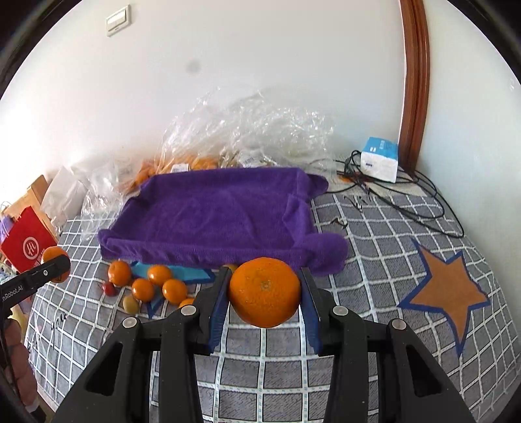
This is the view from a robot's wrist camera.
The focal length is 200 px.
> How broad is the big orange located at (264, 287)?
3.6 cm
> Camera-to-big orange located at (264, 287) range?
9.2 cm
